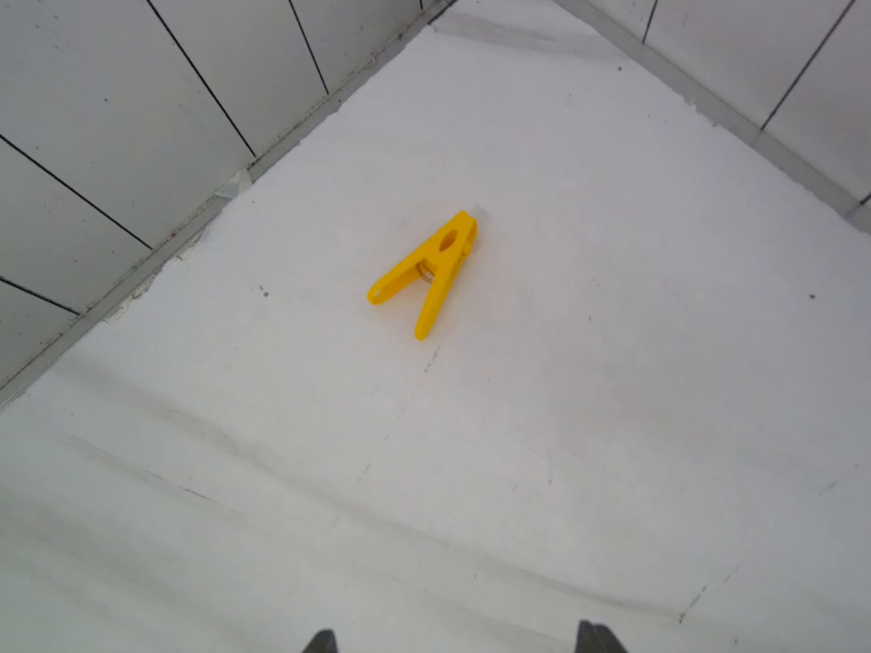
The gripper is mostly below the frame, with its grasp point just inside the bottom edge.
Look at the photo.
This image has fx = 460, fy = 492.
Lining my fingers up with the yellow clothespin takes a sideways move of 3 millimetres left.
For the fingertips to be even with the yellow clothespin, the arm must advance 145 millimetres.
